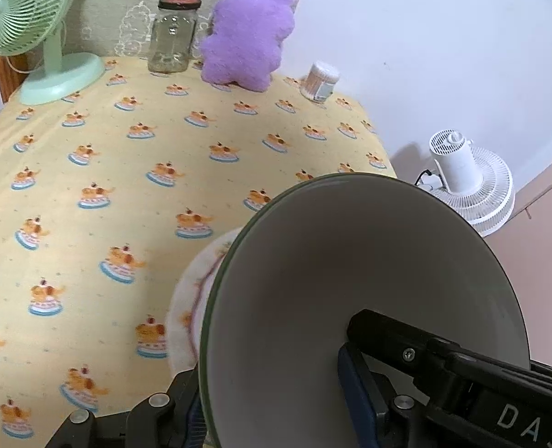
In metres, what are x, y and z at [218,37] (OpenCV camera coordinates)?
(-0.094, -0.315, 0.386)

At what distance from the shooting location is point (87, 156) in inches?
10.97

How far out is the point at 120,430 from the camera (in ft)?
0.18

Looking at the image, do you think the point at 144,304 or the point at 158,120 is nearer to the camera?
the point at 144,304

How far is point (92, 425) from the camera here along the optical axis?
5.3 cm

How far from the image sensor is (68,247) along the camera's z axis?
21.6 cm

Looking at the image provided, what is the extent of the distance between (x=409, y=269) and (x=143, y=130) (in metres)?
0.35

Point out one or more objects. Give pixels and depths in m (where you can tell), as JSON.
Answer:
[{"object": "small cotton-swab tub", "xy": [318, 82], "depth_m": 0.476}, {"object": "purple plush toy", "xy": [247, 31]}, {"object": "green desk fan", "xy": [23, 28]}, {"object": "glass jar", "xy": [171, 36]}]

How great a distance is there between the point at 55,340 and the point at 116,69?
0.46 meters

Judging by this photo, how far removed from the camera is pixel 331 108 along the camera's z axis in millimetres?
518

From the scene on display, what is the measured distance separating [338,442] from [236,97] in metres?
0.46

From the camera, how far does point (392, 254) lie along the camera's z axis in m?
0.12

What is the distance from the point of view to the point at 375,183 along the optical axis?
0.10 meters

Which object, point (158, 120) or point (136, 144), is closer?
point (136, 144)

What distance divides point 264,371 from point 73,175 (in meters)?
0.30

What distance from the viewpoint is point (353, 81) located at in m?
0.57

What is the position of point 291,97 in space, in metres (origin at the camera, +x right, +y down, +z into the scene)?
(0.026, -0.239, 0.488)

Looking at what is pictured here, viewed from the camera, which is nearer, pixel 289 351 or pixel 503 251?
pixel 289 351
